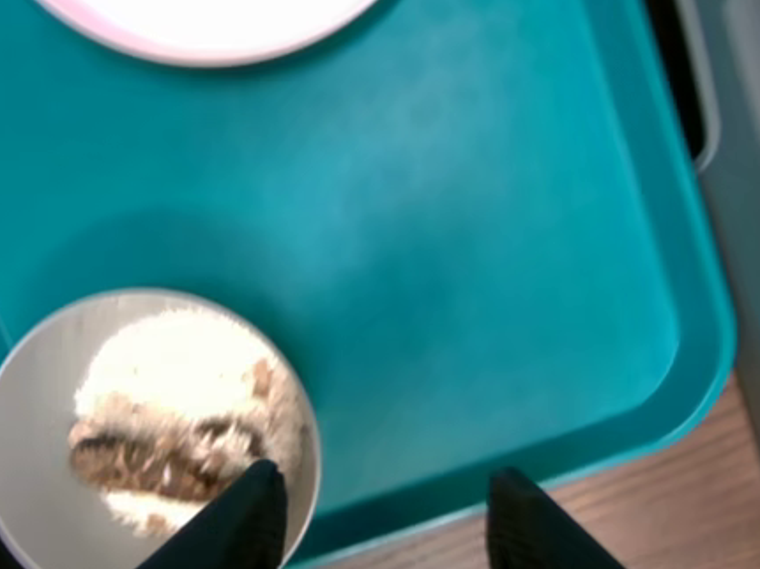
Input: Horizontally in the photo, is the path from the grey-white bowl located at (78, 550) to the teal tray located at (412, 189) to the right or to the left?
Output: right
Input: would the gripper's fingertips end up short of the grey-white bowl located at (78, 550) after going 5.9 cm forward? Answer yes or no.
Output: Yes.
Input: With respect to the teal tray located at (412, 189), does the grey-white bowl located at (78, 550) appear down or up in the frame?
Output: down
Input: After the gripper moves 33 cm in its pointing direction, are the fingertips beyond the point level with the teal tray located at (412, 189)? Answer yes or no.
Output: Yes.
